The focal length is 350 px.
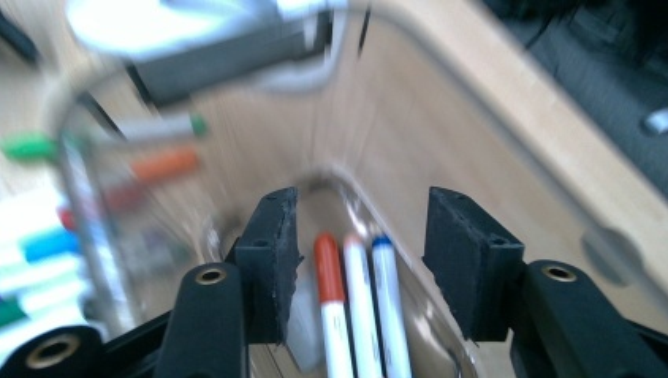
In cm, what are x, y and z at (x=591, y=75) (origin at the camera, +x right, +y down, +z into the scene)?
(106.4, -47.2, 141.4)

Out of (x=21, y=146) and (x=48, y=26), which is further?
(x=48, y=26)

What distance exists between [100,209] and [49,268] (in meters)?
0.141

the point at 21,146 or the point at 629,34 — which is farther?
the point at 629,34

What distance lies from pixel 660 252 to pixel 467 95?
20.6 cm

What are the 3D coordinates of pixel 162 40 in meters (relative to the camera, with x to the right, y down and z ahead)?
(-0.155, -0.134, 0.309)

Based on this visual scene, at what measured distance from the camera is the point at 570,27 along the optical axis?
154.1cm

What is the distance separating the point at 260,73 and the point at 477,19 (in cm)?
32.5

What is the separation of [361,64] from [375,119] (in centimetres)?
6.8

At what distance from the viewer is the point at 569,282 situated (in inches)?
2.51

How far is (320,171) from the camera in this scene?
0.275m

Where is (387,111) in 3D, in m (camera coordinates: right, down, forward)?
(0.048, -0.071, 0.313)

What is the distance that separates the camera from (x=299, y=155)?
0.280 m

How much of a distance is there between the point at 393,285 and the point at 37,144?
0.265 metres

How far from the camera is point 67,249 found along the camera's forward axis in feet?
0.695

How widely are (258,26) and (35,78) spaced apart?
0.246 meters

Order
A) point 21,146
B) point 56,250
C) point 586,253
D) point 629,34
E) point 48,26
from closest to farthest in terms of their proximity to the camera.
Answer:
point 56,250, point 21,146, point 586,253, point 48,26, point 629,34

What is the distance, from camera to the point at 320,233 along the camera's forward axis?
0.251m

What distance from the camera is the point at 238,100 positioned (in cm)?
29.8

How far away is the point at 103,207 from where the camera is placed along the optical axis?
112 millimetres

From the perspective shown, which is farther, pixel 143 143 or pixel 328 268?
pixel 143 143

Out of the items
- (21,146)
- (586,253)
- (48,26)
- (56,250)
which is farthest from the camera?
(48,26)

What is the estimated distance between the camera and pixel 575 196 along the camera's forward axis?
296mm
